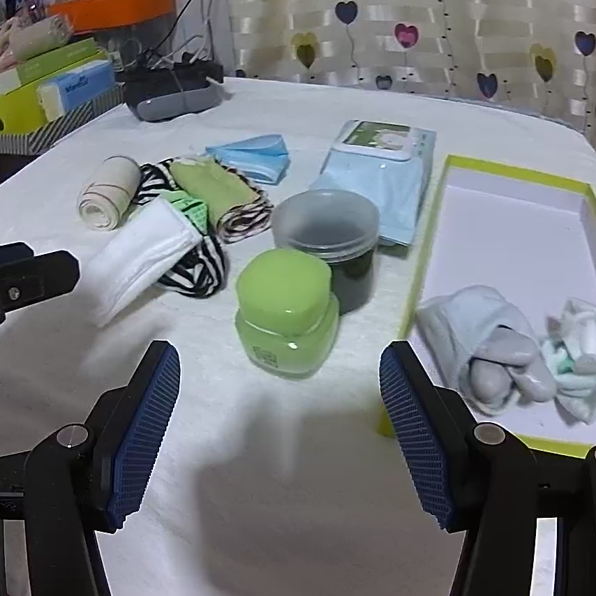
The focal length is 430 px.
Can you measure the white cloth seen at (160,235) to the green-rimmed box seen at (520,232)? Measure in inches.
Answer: Around 11.6 inches, point to point.
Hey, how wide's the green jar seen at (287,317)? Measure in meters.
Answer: Around 0.056 meters across.
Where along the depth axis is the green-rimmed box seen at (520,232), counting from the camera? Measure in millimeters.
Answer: The green-rimmed box seen at (520,232) sits about 331 millimeters away.
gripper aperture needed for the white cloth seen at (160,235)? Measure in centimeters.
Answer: 4.2 centimeters
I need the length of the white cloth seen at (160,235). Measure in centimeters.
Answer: Maybe 8.5 centimeters.
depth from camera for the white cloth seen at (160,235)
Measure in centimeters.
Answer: Around 28.6 centimeters.
